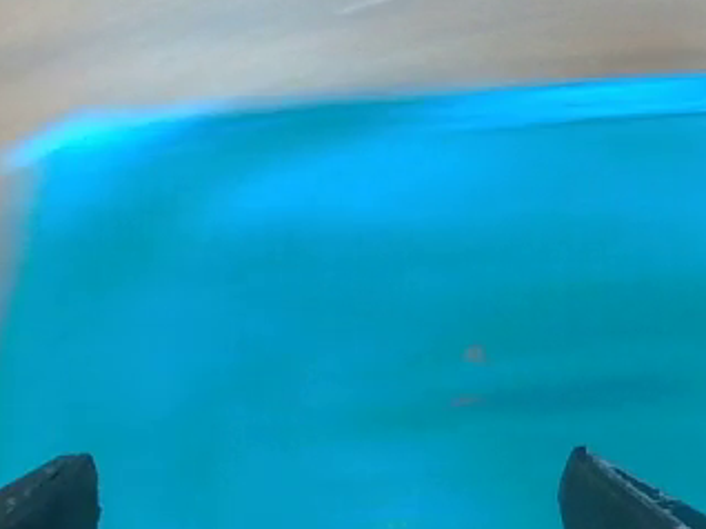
The surface at (49, 405) sits 25 cm from the camera.
Between the surface at (61, 523) and the surface at (243, 465), the one lying at greater depth is the surface at (243, 465).
In the real scene, the surface at (49, 405) and the surface at (416, 465) are separated by 11 cm, point to point.
Of the surface at (327, 330) and the surface at (702, 232), the more distant from the viewpoint is the surface at (327, 330).
The depth of the surface at (618, 452) is 20 cm.
As the crow flies, the surface at (702, 232) to the surface at (618, 452) is 5 cm.
In this image, the depth of the surface at (416, 465) is roughly 22 cm.
